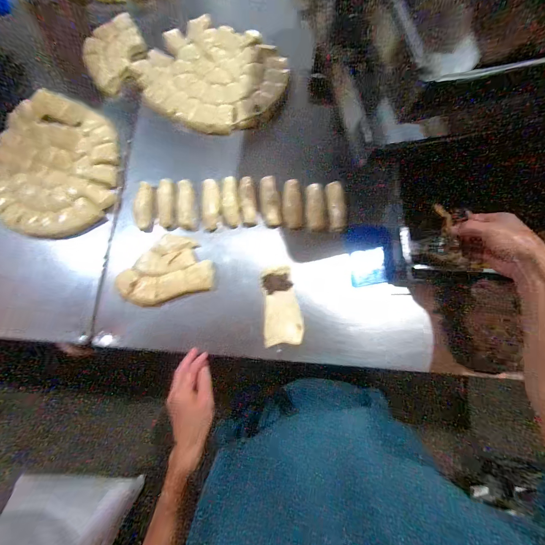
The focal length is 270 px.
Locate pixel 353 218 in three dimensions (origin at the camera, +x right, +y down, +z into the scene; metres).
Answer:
(0.163, -0.107, 0.543)

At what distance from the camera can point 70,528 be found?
3.354 feet

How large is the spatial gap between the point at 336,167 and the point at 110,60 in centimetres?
59.3

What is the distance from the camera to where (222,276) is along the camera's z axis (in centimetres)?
53.6

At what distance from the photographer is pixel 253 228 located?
1.818 ft

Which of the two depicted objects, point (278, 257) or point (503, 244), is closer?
point (503, 244)

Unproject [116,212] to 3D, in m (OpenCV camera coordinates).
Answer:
(-0.338, -0.130, 0.587)

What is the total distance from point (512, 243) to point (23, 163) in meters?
0.92

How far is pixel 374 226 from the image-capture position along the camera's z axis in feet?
1.76

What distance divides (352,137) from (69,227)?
612 mm

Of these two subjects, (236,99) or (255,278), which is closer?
(255,278)

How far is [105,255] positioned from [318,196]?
46.9 centimetres

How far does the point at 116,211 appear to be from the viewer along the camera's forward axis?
0.59m

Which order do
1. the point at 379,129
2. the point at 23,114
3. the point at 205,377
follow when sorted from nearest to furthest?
the point at 205,377 < the point at 379,129 < the point at 23,114

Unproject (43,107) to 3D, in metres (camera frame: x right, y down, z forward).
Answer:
(-0.520, -0.372, 0.611)

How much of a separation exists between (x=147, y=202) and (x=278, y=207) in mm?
278

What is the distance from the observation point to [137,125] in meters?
0.62

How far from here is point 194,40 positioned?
0.64 metres

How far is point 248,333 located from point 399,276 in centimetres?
31.2

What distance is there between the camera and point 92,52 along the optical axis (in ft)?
2.06

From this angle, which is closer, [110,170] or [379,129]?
[379,129]

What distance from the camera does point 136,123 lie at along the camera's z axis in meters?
0.62

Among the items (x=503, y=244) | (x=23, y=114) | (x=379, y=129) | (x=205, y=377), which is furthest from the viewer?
(x=23, y=114)
